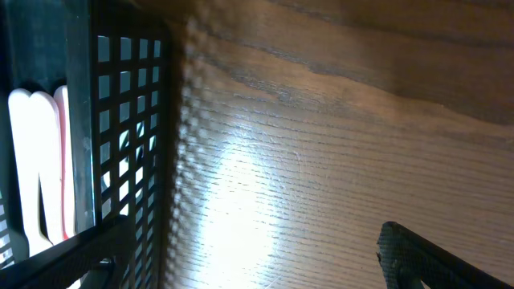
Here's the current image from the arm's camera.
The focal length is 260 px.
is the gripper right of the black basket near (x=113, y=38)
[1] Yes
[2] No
1
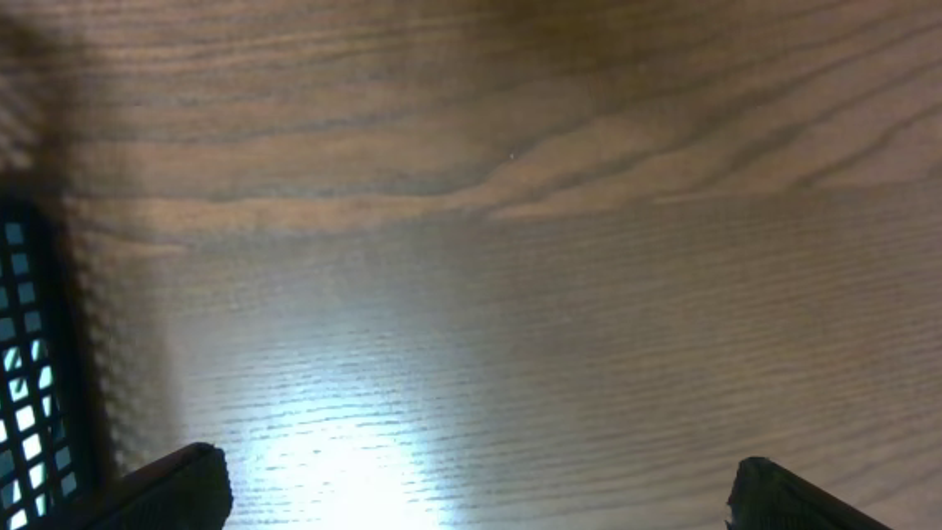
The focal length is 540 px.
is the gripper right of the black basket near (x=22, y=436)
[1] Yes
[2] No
1
